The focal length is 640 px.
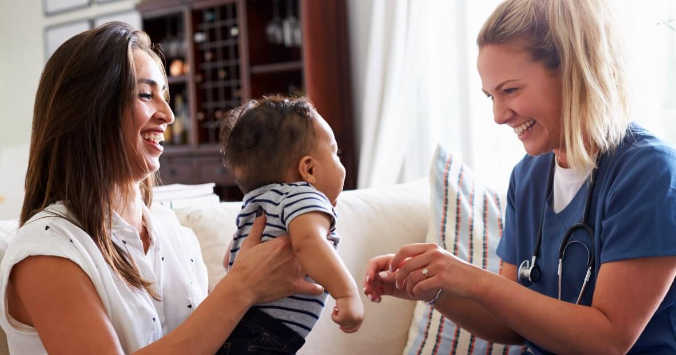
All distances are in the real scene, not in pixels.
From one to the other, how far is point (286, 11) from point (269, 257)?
3144 mm

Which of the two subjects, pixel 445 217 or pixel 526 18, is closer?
pixel 526 18

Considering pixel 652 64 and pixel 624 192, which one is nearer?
pixel 624 192

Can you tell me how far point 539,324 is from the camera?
1230 millimetres

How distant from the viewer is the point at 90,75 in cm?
118

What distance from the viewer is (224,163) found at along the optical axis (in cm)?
135

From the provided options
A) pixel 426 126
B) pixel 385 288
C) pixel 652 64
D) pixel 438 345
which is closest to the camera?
pixel 385 288

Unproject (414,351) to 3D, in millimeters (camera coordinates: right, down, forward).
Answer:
(216, 493, 1812)

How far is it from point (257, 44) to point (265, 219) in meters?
2.88

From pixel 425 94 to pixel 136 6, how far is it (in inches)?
87.5

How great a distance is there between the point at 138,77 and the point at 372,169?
2042 millimetres

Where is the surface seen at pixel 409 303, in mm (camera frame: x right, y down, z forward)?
(212, 372, 1890)

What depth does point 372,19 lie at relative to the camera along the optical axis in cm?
321

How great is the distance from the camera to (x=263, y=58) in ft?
13.2

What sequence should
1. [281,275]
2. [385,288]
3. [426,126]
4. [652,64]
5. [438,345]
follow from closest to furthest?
[281,275], [385,288], [438,345], [652,64], [426,126]

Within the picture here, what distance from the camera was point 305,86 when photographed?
3393mm

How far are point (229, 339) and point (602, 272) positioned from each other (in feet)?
2.34

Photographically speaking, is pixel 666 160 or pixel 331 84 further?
pixel 331 84

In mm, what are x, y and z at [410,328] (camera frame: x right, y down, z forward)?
(212, 438, 1863)

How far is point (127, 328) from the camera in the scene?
1167 mm

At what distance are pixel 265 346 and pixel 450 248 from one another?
833 millimetres

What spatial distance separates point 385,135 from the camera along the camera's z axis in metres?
3.16

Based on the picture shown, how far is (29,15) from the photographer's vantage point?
5848 mm
